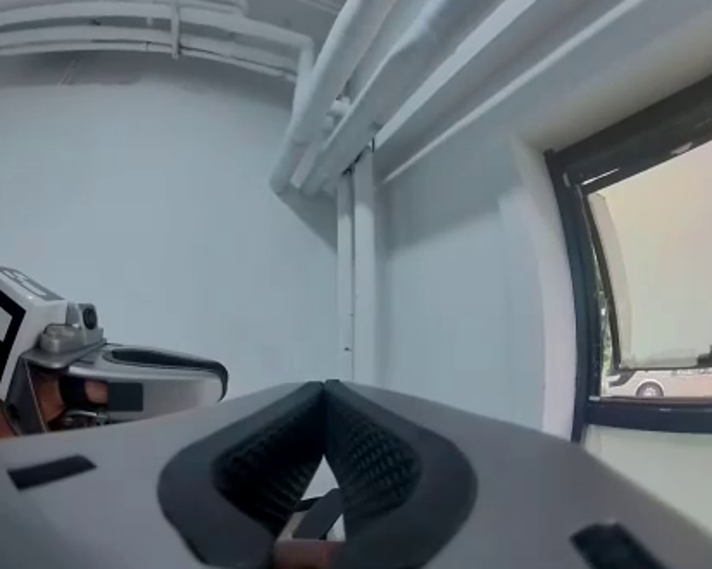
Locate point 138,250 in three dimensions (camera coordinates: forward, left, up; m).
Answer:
(1.064, 1.111, 0.152)

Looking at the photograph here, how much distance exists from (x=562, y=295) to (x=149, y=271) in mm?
1738

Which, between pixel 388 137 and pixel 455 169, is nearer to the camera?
pixel 455 169

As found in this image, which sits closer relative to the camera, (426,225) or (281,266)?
(426,225)

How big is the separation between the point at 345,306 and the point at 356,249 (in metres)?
0.276

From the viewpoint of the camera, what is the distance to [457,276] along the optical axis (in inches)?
36.70

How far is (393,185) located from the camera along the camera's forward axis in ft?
4.213

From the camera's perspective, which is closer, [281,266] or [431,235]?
[431,235]

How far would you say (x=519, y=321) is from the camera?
2.333 feet

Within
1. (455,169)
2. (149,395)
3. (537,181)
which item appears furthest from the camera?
(455,169)

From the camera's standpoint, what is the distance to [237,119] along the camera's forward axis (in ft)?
4.479

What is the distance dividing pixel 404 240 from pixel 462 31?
84.8cm

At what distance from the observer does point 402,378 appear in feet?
3.869

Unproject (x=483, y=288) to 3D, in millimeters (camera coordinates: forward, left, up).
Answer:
(833, -420, -19)

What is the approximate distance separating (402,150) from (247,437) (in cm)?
135.2

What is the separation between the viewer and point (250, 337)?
51.85 inches

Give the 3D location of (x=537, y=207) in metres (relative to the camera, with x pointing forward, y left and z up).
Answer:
(0.704, -0.555, 0.219)

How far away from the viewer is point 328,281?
1.563 metres

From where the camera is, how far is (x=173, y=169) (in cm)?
116.4

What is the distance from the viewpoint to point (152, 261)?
3.599ft

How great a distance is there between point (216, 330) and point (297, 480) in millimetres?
1353

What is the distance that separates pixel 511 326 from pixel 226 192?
1478 millimetres

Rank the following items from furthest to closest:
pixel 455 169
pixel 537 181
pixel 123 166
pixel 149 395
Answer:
pixel 123 166 > pixel 455 169 > pixel 537 181 > pixel 149 395
